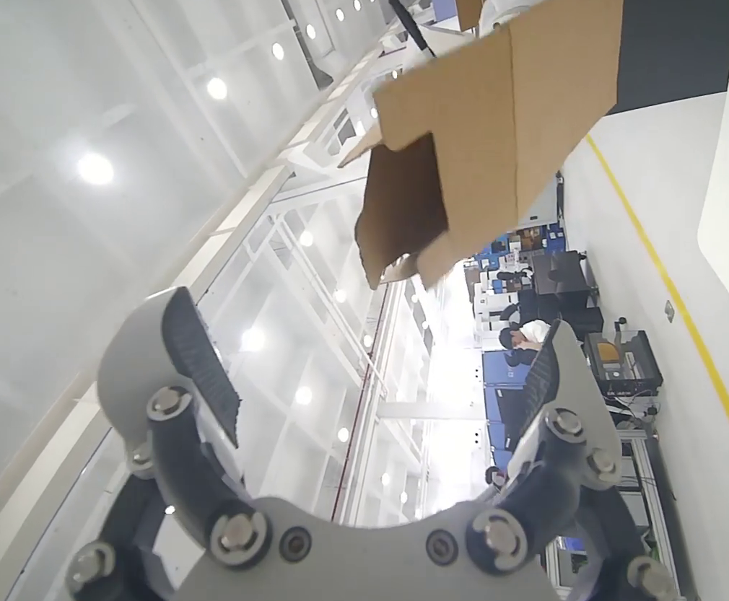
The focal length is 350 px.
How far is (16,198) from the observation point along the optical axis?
3727mm

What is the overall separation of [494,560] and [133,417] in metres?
0.08

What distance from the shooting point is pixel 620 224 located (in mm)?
2894

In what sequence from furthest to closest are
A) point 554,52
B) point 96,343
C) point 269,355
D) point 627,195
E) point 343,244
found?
1. point 343,244
2. point 269,355
3. point 96,343
4. point 627,195
5. point 554,52

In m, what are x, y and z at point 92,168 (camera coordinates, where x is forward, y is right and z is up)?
(4.425, -3.597, 1.744)

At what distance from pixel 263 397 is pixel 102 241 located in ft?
10.88

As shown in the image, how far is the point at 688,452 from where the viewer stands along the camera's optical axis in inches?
77.91

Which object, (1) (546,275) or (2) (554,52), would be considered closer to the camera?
(2) (554,52)

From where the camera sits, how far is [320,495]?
649.5cm

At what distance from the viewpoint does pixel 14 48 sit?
3.56 metres

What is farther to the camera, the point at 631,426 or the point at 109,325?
the point at 109,325

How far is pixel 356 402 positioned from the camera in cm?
749.2

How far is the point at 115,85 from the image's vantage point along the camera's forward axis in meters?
4.57

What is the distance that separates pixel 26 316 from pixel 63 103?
8.708 ft

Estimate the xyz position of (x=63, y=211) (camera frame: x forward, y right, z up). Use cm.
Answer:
(416.3, -376.1, 111.8)

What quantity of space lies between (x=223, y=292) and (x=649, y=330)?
5.55 meters

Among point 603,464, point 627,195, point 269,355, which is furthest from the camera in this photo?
point 269,355

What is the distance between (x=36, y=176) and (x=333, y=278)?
5137mm

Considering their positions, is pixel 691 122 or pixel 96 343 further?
pixel 96 343

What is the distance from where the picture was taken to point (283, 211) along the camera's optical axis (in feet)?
22.82

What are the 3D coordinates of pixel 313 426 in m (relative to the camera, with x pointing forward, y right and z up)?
(6.651, -0.985, -2.448)

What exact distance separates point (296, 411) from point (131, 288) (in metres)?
3.43

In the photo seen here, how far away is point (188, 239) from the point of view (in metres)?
5.78
